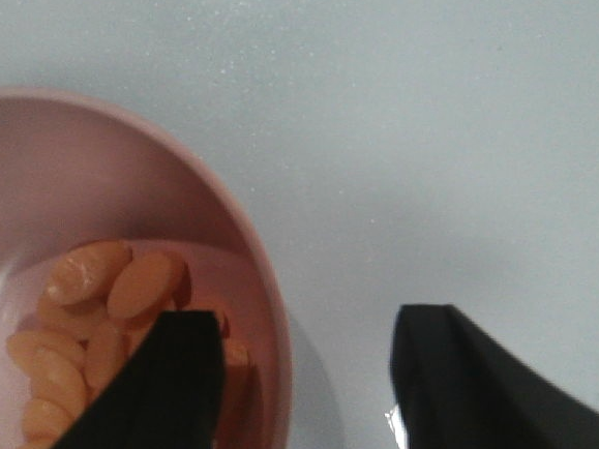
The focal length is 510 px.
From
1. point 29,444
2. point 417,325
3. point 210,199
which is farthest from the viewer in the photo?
point 29,444

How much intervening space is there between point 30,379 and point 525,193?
17.1 centimetres

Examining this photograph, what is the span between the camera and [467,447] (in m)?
0.079

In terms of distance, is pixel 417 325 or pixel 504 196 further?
pixel 504 196

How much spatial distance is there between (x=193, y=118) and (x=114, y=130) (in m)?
0.052

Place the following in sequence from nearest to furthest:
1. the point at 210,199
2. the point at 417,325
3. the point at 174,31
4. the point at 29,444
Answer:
the point at 417,325, the point at 210,199, the point at 29,444, the point at 174,31

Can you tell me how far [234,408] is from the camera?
138mm

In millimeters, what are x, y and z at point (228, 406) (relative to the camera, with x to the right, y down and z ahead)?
(-19, 48, 138)

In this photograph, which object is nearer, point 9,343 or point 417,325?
point 417,325

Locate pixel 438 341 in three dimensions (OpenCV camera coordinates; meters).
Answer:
(0.027, 0.023, 0.101)

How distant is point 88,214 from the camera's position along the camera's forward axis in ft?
0.524

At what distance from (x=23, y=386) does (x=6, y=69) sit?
4.31 inches

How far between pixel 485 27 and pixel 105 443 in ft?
0.550

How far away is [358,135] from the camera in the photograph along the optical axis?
0.175 m

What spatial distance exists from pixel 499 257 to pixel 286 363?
8.8cm

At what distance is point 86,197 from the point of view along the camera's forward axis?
0.154 metres

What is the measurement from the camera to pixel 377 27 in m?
0.177

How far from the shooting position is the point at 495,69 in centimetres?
17.4

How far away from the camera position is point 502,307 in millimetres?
170

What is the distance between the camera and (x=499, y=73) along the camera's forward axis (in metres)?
0.174

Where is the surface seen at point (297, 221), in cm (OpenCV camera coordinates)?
(-0.1, -0.1, 17.4)

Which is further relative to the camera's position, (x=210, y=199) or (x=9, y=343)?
(x=9, y=343)

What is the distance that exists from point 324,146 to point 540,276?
0.083 m
